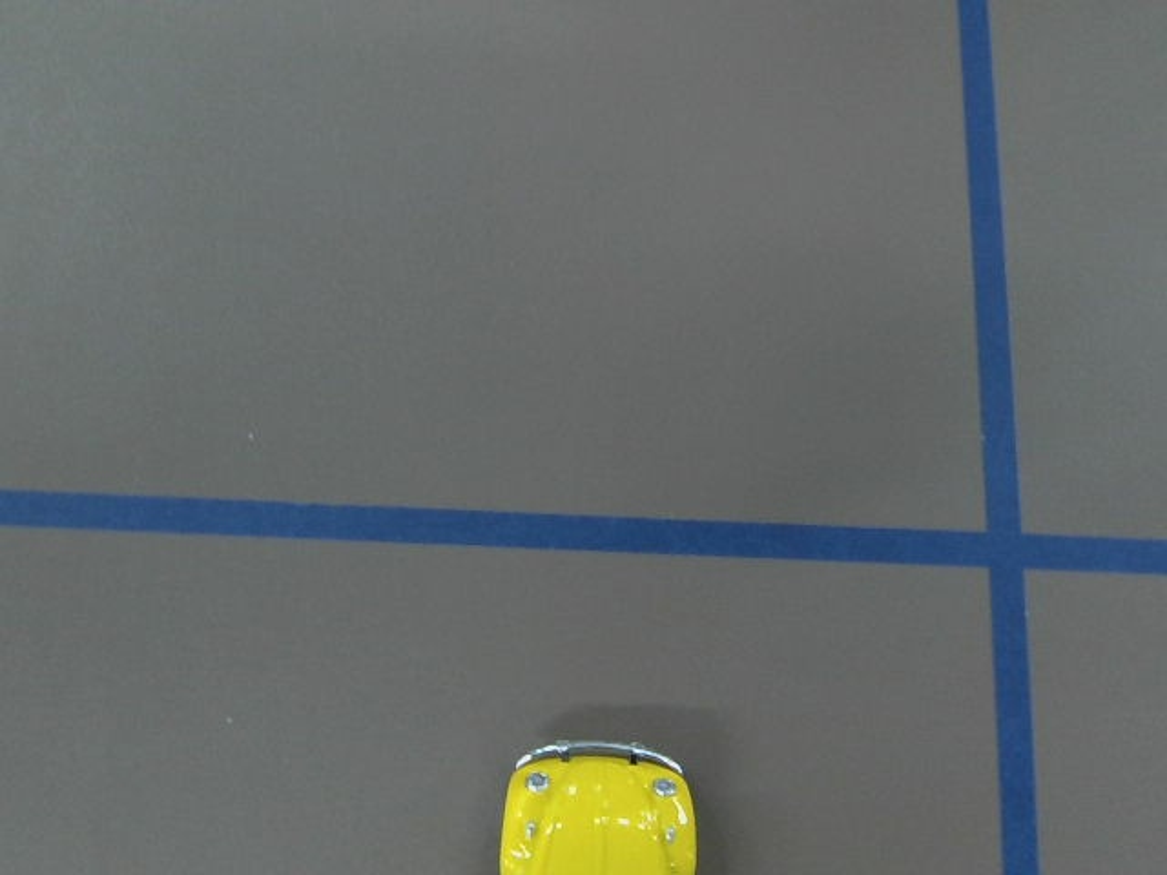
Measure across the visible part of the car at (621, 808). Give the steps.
Physical size ≈ 4.7 cm
Edges: (506, 808), (693, 808)
Size in the image = 693 - 506 = 187 px
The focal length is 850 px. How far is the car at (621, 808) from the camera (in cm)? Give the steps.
Distance = focal length · physical size / size in the image = 850 · 4.7 / 187 = 21.4 cm
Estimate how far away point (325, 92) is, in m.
0.265
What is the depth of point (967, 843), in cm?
23.6
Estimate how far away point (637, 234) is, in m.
0.262
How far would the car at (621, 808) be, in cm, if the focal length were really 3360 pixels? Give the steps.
Distance = focal length · physical size / size in the image = 3360 · 4.7 / 187 = 84.4 cm
